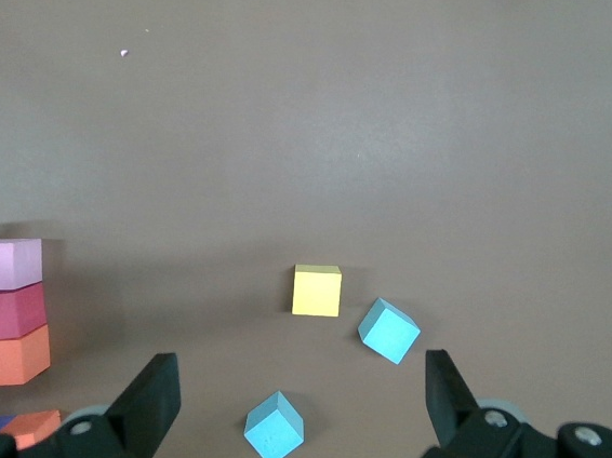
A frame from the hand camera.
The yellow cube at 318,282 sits 40.5 centimeters from the gripper's fingertips.
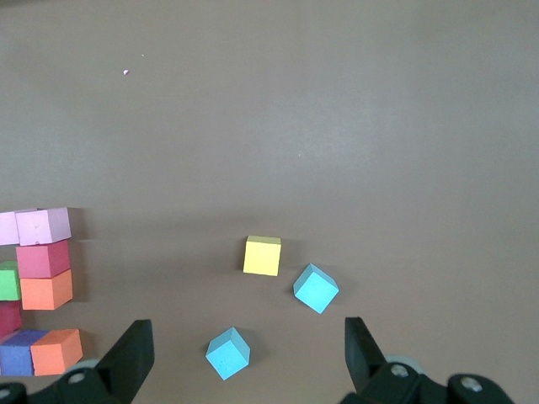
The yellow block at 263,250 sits 42.9 centimeters from the gripper's fingertips.
